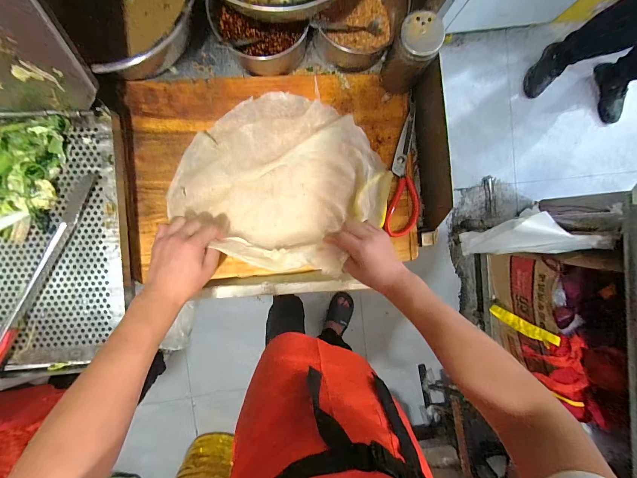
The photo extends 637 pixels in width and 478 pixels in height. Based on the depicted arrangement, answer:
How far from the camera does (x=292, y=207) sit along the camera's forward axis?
1.657ft

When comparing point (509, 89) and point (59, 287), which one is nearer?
point (59, 287)

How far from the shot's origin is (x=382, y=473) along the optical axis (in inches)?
14.51

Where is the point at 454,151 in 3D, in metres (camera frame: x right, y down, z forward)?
(0.610, -0.391, 1.309)

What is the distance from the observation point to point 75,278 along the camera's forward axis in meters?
0.441

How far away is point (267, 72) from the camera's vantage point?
0.501 m

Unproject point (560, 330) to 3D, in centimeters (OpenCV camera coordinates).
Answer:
(75.9, 28.5, 91.7)

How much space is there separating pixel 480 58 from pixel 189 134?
1297 millimetres

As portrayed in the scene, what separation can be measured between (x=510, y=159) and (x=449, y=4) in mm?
683

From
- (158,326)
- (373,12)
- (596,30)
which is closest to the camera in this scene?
(158,326)

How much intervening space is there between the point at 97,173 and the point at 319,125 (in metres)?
0.352

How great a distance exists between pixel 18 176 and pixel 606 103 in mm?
1921

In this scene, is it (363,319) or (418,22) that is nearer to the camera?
(418,22)

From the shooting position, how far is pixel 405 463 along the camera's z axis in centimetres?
40.4

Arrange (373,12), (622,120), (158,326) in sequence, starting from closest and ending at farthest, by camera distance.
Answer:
(158,326)
(373,12)
(622,120)

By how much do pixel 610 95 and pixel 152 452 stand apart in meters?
2.409

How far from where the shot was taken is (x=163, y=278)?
0.387 metres

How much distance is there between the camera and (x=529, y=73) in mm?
1252

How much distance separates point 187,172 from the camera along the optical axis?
48.6cm

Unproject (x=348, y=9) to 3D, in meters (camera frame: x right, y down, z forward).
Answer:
(0.049, -0.376, 0.480)

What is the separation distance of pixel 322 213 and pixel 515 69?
1298mm

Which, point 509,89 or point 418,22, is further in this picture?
point 509,89

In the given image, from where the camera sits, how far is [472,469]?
1.079m
